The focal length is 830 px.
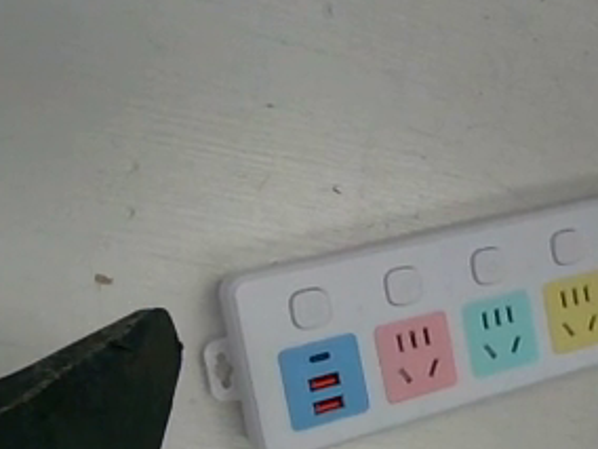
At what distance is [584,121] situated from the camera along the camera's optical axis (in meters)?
0.410

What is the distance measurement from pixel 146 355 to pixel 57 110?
0.231m

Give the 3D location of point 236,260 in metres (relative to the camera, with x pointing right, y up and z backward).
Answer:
(-0.026, -0.016, -0.366)

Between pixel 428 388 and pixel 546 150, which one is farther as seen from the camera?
pixel 546 150

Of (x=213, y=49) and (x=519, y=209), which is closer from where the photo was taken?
(x=213, y=49)

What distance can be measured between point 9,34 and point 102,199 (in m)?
0.073

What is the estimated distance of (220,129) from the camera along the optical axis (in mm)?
366

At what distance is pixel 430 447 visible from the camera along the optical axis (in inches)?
15.17

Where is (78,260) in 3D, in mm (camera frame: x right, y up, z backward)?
(-87, -15, -351)

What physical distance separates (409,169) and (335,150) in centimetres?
3.7

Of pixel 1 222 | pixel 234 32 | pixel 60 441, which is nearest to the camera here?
pixel 60 441

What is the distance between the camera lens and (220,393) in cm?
36.0

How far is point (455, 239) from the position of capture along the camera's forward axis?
359mm

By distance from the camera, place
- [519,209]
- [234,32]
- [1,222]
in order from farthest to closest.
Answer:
[519,209] > [234,32] > [1,222]

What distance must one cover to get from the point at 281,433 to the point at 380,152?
133 millimetres

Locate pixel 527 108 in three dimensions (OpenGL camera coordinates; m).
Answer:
(0.114, 0.058, -0.402)

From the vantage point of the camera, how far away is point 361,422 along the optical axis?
346 mm

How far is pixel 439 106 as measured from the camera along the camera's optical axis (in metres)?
0.391

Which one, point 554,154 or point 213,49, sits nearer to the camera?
point 213,49

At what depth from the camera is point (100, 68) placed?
0.355 metres

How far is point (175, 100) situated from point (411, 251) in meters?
0.119

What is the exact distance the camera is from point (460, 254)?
359 mm

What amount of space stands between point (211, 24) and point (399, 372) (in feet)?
0.555
